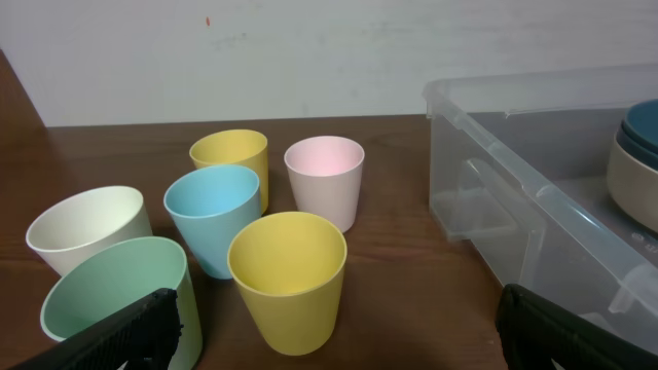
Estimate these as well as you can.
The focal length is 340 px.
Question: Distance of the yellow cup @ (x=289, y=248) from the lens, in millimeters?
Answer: roughly 253mm

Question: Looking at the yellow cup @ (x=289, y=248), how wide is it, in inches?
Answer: roughly 2.7in

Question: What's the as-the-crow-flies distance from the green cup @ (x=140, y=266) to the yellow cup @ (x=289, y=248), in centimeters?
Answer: roughly 10.5cm

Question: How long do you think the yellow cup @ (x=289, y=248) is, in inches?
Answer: roughly 3.9in

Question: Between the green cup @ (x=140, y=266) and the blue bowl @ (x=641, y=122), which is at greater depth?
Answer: the blue bowl

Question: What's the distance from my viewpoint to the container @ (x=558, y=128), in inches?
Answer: roughly 14.0in

